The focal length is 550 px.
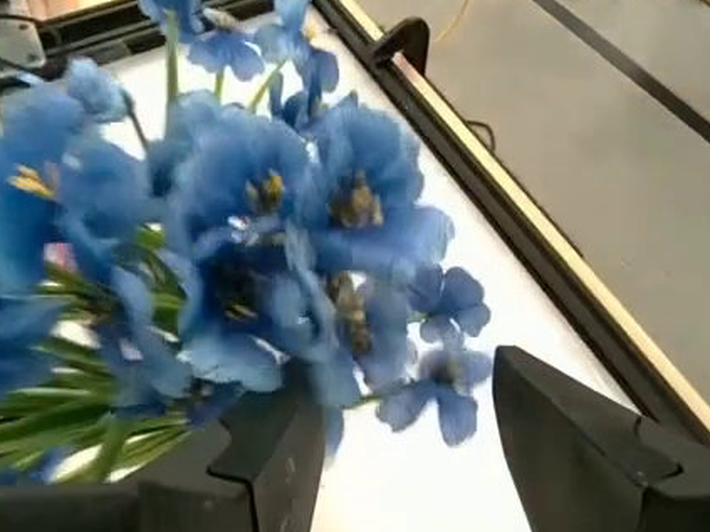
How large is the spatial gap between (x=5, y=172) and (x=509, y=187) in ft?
1.36

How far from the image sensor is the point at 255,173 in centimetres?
9.9

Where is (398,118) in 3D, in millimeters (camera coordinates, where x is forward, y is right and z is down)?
(522, 42, -141)

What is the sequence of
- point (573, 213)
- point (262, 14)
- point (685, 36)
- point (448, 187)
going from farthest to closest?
1. point (685, 36)
2. point (573, 213)
3. point (262, 14)
4. point (448, 187)

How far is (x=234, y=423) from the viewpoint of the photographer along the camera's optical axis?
0.07m

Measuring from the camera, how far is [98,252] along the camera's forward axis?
10.7cm

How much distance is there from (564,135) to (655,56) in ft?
1.85

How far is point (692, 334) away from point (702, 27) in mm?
1347

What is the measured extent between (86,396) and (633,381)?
36.6cm

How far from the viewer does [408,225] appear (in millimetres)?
105

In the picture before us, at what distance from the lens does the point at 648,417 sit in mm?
370

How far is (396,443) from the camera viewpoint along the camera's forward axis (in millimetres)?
361

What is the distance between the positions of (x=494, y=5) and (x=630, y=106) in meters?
0.68

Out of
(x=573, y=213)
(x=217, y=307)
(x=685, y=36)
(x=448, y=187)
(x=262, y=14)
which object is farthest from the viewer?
(x=685, y=36)

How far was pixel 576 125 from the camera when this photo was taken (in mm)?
1760

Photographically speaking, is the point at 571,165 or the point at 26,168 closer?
the point at 26,168

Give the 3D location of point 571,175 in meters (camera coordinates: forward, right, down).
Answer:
(1.643, 0.658, -0.275)

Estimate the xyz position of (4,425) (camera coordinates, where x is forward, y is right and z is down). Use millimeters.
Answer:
(115, -75, 34)

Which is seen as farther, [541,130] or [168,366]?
[541,130]

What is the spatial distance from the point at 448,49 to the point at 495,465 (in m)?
1.87

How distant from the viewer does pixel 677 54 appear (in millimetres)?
1944

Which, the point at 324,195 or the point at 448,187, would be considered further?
the point at 448,187

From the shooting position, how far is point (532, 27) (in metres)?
2.04
